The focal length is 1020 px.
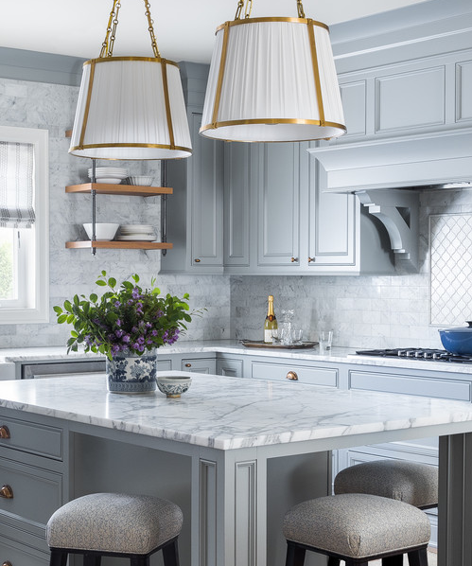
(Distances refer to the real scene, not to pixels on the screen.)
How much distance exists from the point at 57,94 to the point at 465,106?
2622 mm

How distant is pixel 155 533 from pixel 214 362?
3.38m

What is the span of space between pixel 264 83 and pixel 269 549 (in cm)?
170

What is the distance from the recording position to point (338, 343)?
6.41 metres

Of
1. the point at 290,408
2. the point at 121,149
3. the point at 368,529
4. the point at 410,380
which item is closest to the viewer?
the point at 368,529

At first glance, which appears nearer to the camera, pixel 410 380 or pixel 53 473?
pixel 53 473

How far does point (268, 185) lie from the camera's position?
643 cm

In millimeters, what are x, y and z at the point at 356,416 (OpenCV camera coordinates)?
(370, 413, 3131)

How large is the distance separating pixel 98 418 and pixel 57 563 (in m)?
0.45

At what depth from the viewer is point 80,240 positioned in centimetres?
642

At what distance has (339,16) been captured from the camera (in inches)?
213

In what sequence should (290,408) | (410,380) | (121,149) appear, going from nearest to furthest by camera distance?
1. (290,408)
2. (121,149)
3. (410,380)

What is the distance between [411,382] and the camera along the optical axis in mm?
5137

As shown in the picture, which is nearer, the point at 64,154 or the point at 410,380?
the point at 410,380

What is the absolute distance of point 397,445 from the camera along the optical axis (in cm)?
523

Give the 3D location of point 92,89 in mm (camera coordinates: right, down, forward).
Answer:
(-512, -688, 3624)

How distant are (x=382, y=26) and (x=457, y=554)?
120 inches

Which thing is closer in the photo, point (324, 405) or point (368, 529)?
point (368, 529)

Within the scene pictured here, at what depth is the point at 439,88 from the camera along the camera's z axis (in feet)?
16.8

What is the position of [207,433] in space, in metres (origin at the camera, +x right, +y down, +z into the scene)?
(-0.08, 0.41, 2.77)

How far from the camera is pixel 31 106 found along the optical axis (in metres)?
6.24

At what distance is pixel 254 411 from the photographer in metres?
3.26

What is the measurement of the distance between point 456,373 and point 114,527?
98.3 inches
